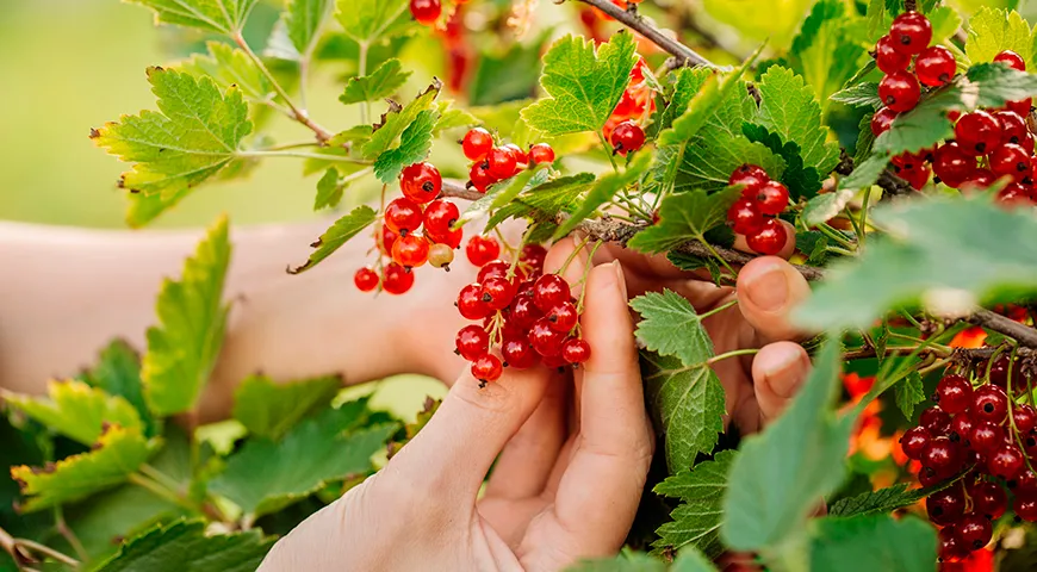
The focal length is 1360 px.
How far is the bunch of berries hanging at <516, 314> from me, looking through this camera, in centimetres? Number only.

46.5

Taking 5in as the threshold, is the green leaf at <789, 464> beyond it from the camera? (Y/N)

Y

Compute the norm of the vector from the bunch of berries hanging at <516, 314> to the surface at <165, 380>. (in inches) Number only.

10.0

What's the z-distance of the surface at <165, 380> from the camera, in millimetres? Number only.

651

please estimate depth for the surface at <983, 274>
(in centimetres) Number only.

28.6

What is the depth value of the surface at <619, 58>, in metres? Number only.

0.439

